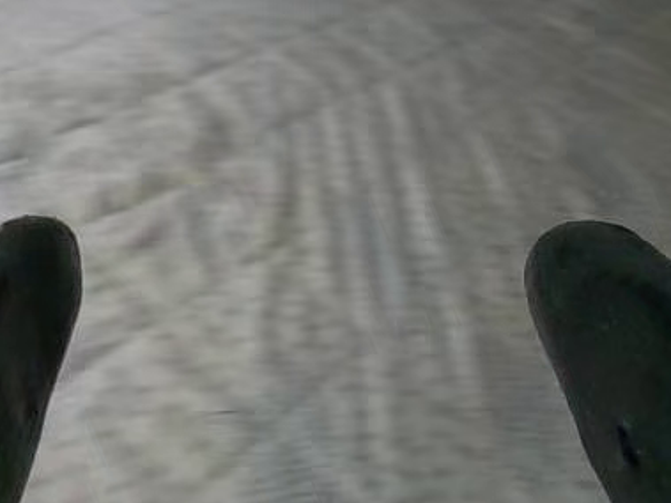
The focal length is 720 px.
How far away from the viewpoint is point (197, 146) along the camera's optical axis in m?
0.567

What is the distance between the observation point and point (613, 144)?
28.23 inches

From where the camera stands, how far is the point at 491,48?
31.12 inches

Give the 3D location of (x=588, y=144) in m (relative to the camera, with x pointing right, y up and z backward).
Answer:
(0.237, 0.102, -0.706)

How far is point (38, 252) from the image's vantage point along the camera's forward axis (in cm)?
8.6

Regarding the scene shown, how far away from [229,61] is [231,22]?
70 mm

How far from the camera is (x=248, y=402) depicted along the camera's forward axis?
0.424 meters

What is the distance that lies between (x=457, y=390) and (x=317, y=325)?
96 millimetres

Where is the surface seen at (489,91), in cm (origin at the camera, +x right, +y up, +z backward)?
(15.1, 15.9, -73.0)

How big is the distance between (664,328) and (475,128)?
620 millimetres

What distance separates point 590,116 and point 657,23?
290 millimetres

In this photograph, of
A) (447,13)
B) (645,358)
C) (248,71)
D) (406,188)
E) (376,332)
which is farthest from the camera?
(447,13)

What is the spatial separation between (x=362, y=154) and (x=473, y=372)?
0.214 meters

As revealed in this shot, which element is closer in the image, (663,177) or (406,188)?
(406,188)

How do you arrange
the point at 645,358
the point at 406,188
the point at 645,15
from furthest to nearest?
the point at 645,15
the point at 406,188
the point at 645,358

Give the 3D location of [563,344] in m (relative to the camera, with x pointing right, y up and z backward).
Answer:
(0.030, -0.012, -0.099)

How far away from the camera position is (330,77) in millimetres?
677

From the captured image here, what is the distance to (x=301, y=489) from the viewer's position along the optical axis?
397 millimetres

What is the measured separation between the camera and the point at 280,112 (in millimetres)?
622

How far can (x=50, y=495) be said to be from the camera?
360 mm

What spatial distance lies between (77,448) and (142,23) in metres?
0.434

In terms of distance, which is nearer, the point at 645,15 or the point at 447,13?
the point at 447,13

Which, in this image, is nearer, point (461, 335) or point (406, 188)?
point (461, 335)
